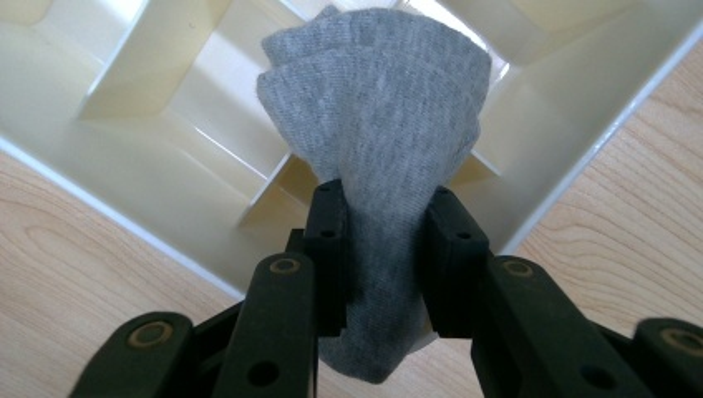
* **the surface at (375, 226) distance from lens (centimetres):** 8.6
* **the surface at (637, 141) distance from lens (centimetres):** 16.2
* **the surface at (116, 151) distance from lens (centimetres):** 10.8
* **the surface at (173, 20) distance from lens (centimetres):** 11.9
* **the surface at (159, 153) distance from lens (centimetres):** 12.7
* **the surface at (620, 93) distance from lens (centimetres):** 8.5
